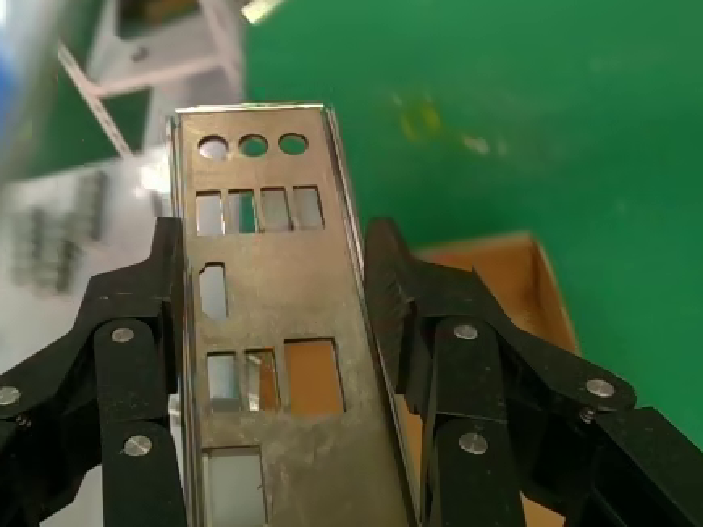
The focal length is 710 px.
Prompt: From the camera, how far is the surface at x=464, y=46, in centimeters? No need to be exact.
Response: 66 cm

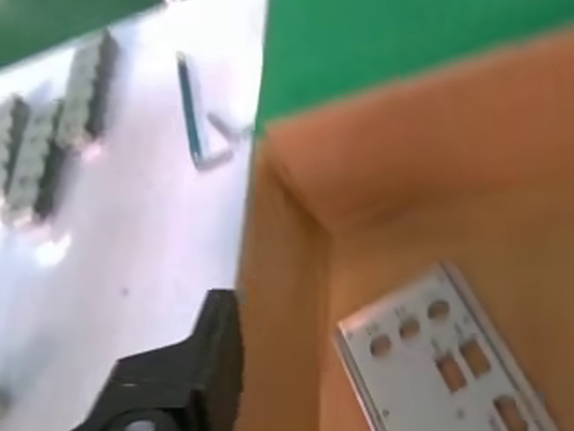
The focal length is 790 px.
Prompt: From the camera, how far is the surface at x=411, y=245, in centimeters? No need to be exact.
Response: 27 cm

